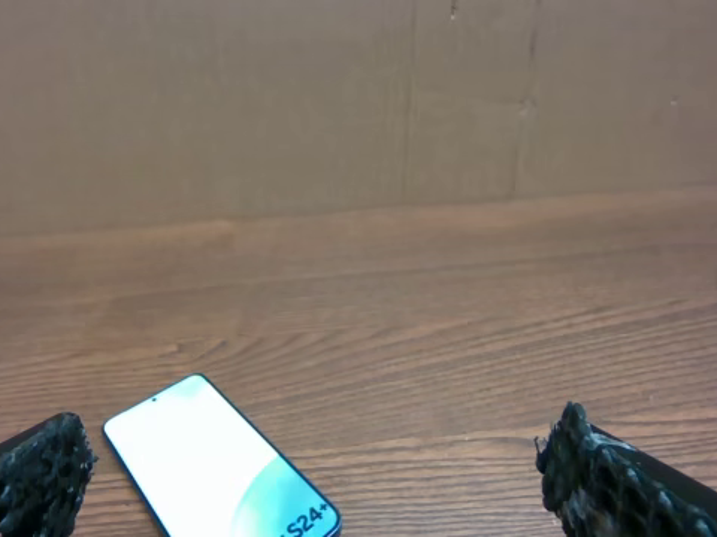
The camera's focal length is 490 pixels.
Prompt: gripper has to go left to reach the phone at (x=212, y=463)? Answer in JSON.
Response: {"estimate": true}

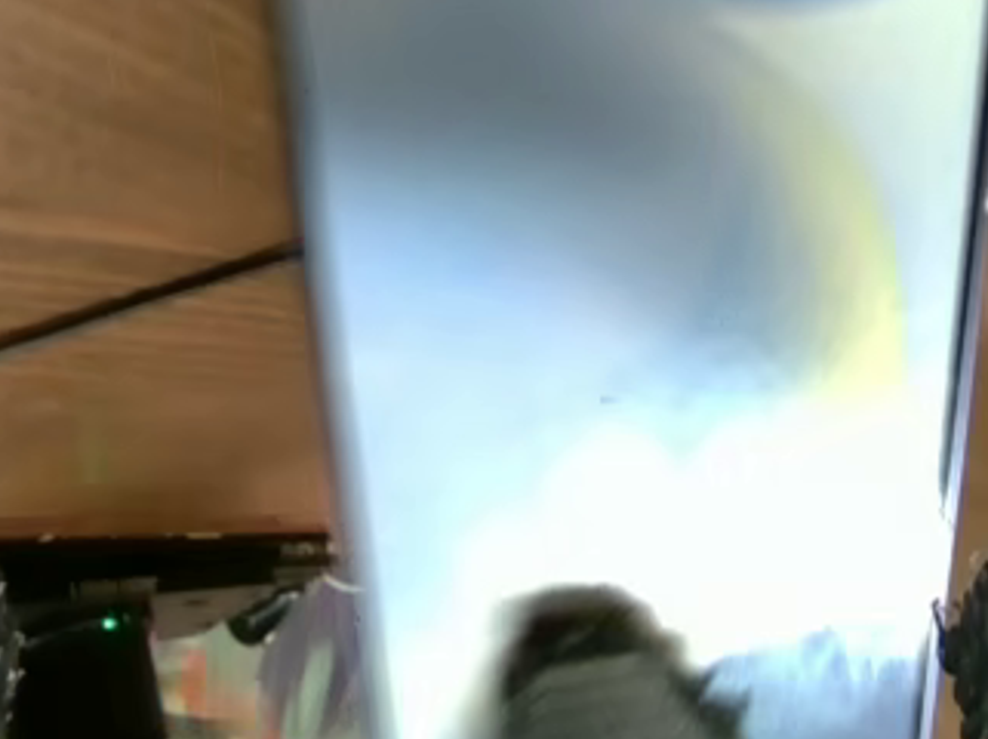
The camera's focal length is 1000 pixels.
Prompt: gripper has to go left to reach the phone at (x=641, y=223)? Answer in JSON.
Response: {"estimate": false}

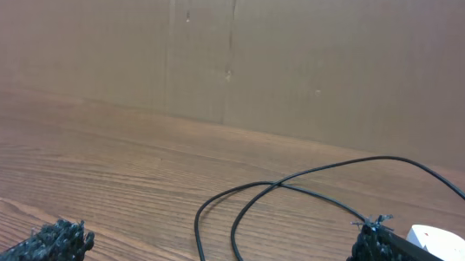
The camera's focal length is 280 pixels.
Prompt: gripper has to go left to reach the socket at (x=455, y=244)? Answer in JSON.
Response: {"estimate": false}

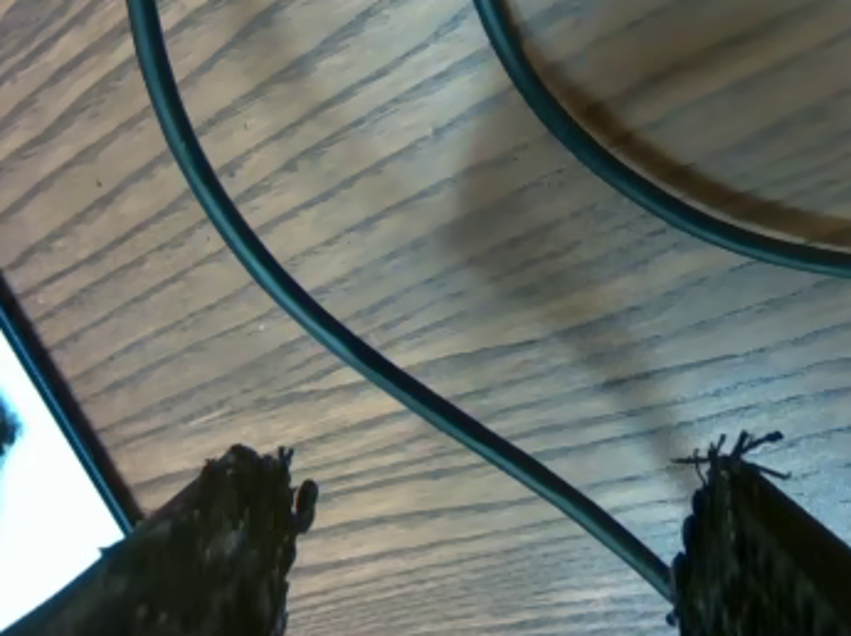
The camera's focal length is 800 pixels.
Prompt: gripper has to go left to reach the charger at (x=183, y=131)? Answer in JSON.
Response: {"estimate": true}

